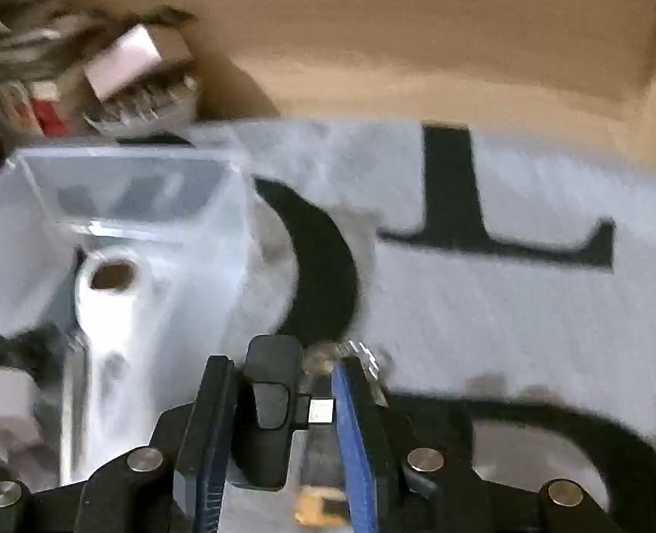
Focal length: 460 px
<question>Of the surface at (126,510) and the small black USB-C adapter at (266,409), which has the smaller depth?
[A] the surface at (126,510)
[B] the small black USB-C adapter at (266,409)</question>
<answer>A</answer>
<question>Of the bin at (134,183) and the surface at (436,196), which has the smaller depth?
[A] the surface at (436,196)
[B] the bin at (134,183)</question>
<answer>B</answer>
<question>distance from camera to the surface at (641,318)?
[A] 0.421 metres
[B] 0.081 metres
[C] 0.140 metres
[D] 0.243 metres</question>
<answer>D</answer>
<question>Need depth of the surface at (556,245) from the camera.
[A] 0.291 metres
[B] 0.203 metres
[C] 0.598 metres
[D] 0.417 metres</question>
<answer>A</answer>
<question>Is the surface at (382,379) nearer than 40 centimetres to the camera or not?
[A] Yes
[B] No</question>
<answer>A</answer>
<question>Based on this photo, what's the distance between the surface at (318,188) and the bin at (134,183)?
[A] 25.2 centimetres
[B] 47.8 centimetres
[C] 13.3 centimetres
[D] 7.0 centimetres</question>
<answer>C</answer>
